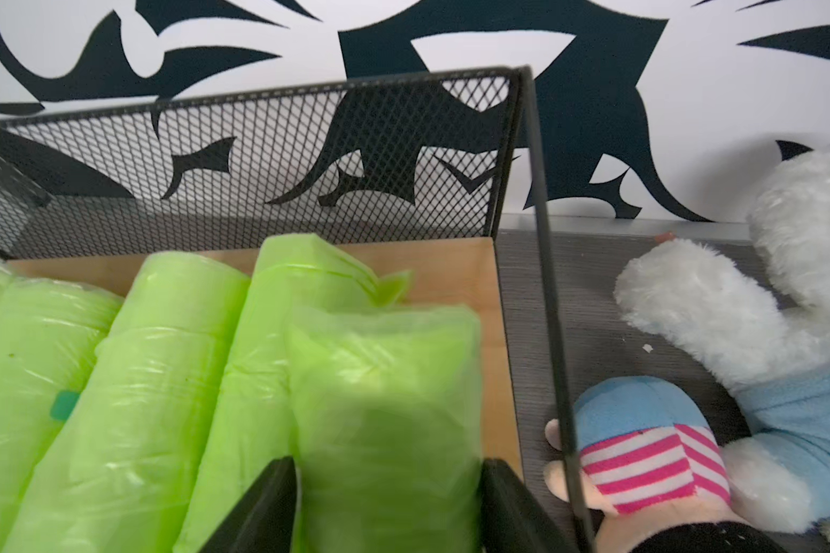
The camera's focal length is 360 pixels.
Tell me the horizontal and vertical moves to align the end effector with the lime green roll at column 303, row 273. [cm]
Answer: left: 3.3 cm, up: 3.1 cm
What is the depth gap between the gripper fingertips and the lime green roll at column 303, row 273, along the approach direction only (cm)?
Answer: roughly 5.0 cm
